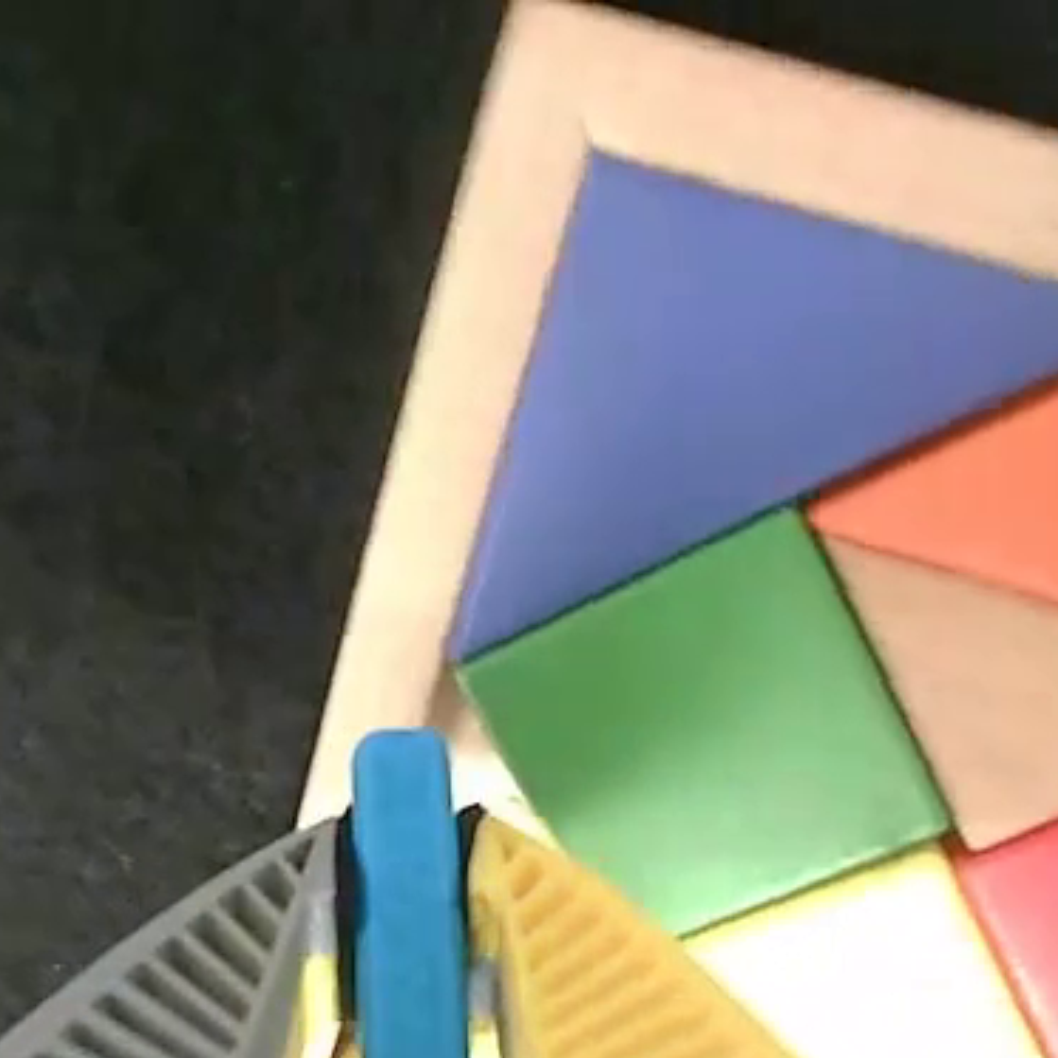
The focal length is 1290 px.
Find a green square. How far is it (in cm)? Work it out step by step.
Position in the image: (704, 736)
Edge pixels: (548, 825), (874, 664)
Apparent span = √((874 - 548)² + (825 - 664)²) = 364 px
Real span ≈ 3.4 cm
Distance from the camera = focal length × real span / apparent span = 1290 × 3.4 / 364 = 12.0 cm
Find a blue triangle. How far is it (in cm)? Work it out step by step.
Position in the image: (736, 347)
Edge pixels: (650, 169), (805, 491)
Apparent span = √((805 - 650)² + (491 - 169)²) = 357 px
Real span ≈ 3.0 cm
Distance from the camera = focal length × real span / apparent span = 1290 × 3.0 / 357 = 10.8 cm
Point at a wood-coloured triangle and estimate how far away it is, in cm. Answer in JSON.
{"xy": [1045, 710], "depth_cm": 11.7}
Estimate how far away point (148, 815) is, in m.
0.141
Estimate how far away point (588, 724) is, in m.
0.124
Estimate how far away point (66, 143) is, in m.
0.119
